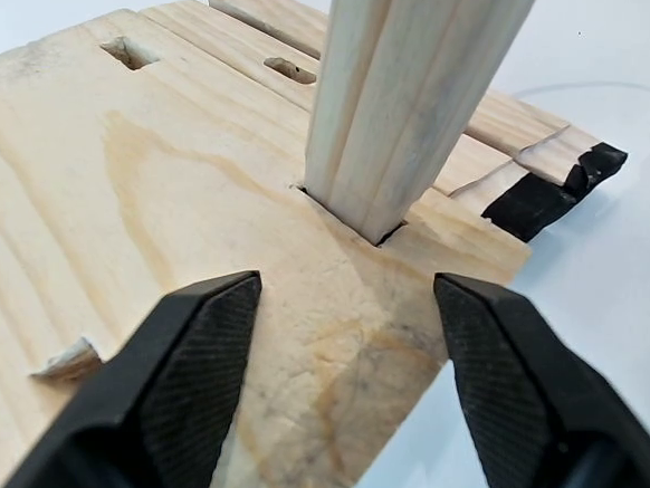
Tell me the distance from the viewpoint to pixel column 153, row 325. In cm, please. ~6.6 cm
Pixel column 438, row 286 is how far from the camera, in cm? ~9.2 cm
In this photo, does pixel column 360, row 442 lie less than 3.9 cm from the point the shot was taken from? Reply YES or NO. NO
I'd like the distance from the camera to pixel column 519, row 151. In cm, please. ~13.9 cm
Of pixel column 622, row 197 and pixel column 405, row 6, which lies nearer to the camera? pixel column 405, row 6
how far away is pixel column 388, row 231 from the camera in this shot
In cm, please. ~10.7 cm
